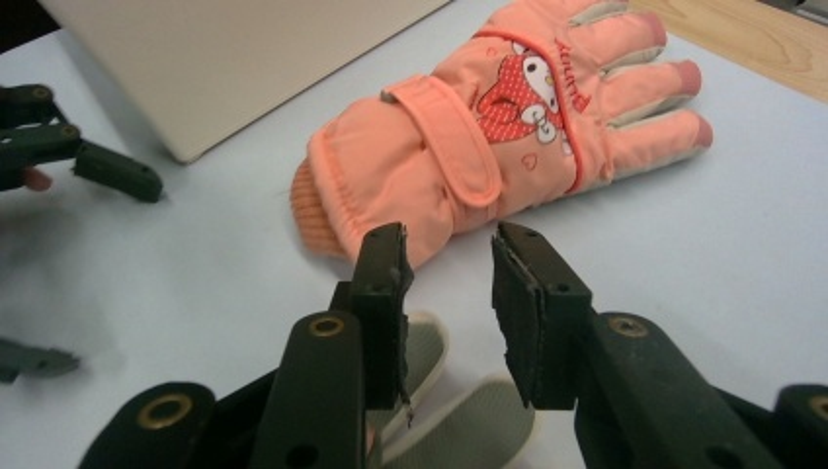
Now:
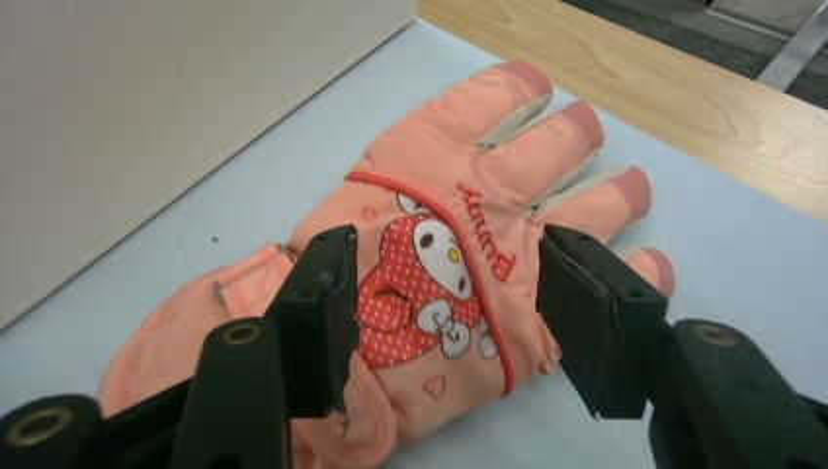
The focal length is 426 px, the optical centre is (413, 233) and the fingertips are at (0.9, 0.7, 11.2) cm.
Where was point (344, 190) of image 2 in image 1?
[474, 42]
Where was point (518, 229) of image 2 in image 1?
[593, 82]
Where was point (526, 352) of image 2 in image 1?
[593, 156]
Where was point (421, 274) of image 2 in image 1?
[526, 88]
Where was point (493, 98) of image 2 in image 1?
out of view
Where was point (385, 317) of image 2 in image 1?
[499, 116]
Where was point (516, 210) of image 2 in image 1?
[594, 68]
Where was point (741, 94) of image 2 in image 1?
[797, 32]
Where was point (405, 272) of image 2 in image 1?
[514, 87]
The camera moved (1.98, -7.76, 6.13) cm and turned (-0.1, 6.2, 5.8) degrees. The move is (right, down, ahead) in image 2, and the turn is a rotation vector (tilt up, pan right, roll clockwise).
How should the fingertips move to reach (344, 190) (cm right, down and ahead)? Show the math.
Match in image 1: (474, 42)
Lens distortion: small
With the camera's turn undone = (474, 42) rotated by (0.1, -6.2, -5.8) degrees = (408, 40)
Shift in y = 40 - 190 = -150 px
Pixels from centre = 40 - 233 = -193 px
Depth = (focal length * move down - pixels from centre * move ahead) / shift = (426 * (-7.76) - (-193) * 6.13) / (-150) = (-3305.76 - (-1183.09)) / (-150) = -2122.67 / (-150) = 14.2 cm
Right of the camera = (x - centre x) * depth / focal length = (344 - 413) * 14.2 / 426 = -2.3 cm
Down from the camera = (y - centre y) * depth / focal length = (190 - 233) * 14.2 / 426 = -1.4 cm
Offset = (right, down, depth) - fingertips = (-2.3, -1.4, 14.2) - (0.9, 0.7, 11.2) = (-3.2, -2.1, 3.0) cm
Would the fingertips close on that exact spot? no
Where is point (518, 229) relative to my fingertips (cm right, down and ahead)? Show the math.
Match in image 1: (593, 82)
Lens distortion: small
With the camera's turn undone = (593, 82) rotated by (0.1, -6.2, -5.8) degrees = (526, 72)
Shift in y = 72 - 229 = -157 px
Pixels from centre = 72 - 233 = -161 px
Depth = (focal length * move down - pixels from centre * move ahead) / shift = (426 * (-7.76) - (-161) * 6.13) / (-157) = (-3305.76 - (-986.93)) / (-157) = -2318.83 / (-157) = 14.8 cm
Right of the camera = (x - centre x) * depth / focal length = (518 - 413) * 14.8 / 426 = 3.6 cm
Down from the camera = (y - centre y) * depth / focal length = (229 - 233) * 14.8 / 426 = -0.1 cm
Offset = (right, down, depth) - fingertips = (3.6, -0.1, 14.8) - (0.9, 0.7, 11.2) = (2.7, -0.8, 3.6) cm
Would the fingertips close on that exact spot? no
